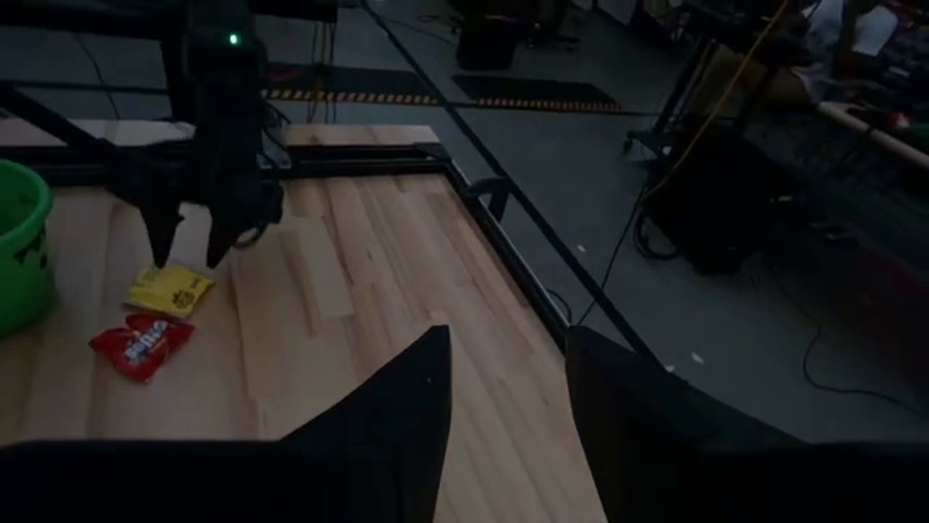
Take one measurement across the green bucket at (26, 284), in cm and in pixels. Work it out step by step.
Actual size: about 15.5 cm
Opposite edges: (26, 169), (26, 323)
Apparent size = 323 - 169 = 154 px
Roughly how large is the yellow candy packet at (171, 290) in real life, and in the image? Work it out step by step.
Actual size: about 7.1 cm
Opposite edges: (137, 280), (198, 298)
Apparent size = sqrt((198 - 137)^2 + (298 - 280)^2) = 64 px
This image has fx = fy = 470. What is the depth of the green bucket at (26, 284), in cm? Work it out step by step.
Depth = focal length * actual size / apparent size = 470 * 15.5 / 154 = 47.3 cm
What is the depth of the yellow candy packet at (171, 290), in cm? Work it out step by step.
Depth = focal length * actual size / apparent size = 470 * 7.1 / 64 = 52.1 cm
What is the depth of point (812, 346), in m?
2.183
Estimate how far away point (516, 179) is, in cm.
269.4
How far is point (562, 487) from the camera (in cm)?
50.4
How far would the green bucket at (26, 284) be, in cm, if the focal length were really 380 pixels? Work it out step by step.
Depth = focal length * actual size / apparent size = 380 * 15.5 / 154 = 38.2 cm
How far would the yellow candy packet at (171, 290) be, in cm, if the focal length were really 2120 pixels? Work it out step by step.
Depth = focal length * actual size / apparent size = 2120 * 7.1 / 64 = 235.2 cm
